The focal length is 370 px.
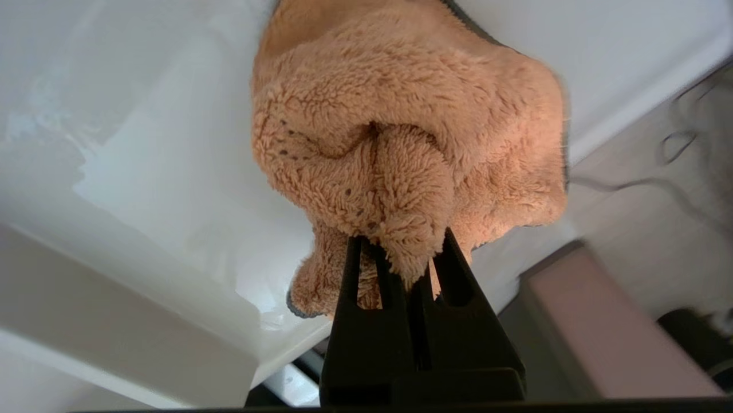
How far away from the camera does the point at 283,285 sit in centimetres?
27.2

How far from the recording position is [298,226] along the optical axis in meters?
0.25

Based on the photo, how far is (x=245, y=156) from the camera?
8.46 inches

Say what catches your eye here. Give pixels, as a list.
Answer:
- fluffy towel [400,115]
- pale counter [142,172]
